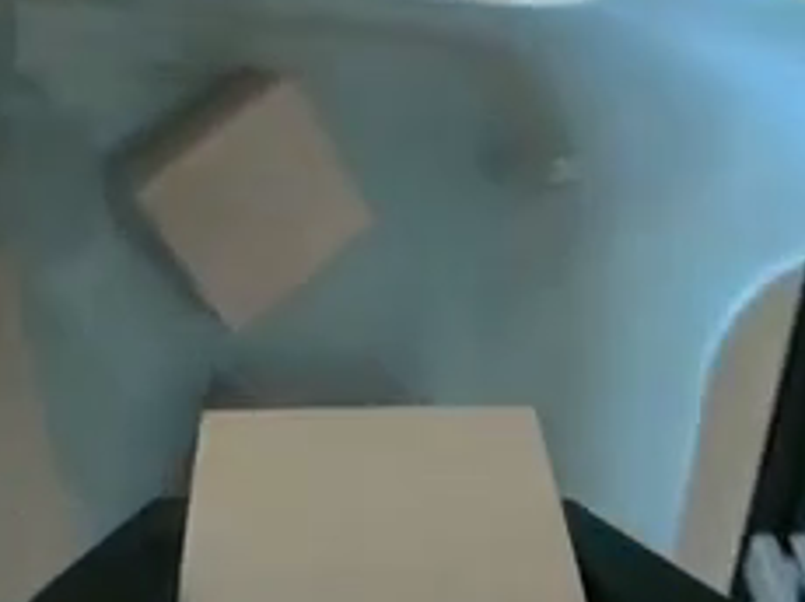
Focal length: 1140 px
1. Is the tan block @ (246,197) narrow enough for gripper fingers that max out at 5 cm? Reply YES or NO.
YES.
2. left or right: which way should the tan block @ (246,197) move to be centred horizontally in the shot?
Right.
